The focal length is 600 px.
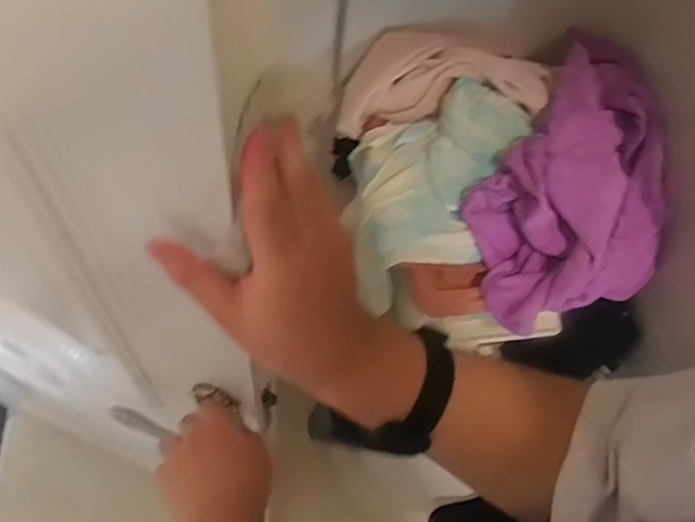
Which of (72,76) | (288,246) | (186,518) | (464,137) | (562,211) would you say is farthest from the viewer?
(72,76)

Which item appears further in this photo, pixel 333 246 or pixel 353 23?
pixel 353 23

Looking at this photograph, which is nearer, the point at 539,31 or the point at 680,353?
the point at 680,353

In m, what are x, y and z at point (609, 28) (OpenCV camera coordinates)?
(0.369, -0.329, 0.849)

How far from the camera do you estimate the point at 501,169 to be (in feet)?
2.469

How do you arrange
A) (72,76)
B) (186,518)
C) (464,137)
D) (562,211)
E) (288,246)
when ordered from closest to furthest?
(288,246) < (186,518) < (562,211) < (464,137) < (72,76)

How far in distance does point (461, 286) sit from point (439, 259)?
0.047 metres

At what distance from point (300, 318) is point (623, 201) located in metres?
0.538

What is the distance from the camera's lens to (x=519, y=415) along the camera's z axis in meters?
0.398

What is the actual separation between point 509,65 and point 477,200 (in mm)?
223

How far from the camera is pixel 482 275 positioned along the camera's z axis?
2.569 feet

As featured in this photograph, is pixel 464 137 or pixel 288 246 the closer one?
pixel 288 246

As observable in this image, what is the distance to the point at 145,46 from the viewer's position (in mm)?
916

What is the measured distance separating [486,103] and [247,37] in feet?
1.310

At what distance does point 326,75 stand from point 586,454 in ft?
2.429

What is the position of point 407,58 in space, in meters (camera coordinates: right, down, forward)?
(0.085, -0.289, 0.846)

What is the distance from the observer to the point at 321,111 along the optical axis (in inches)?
39.36

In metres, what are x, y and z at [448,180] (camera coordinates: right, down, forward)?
(0.131, -0.105, 0.782)

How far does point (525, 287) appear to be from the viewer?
2.439 ft

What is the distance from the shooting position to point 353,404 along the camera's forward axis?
36.9 cm

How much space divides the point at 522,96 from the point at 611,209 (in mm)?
211

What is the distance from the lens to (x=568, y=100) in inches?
31.77

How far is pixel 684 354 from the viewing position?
78.9 cm
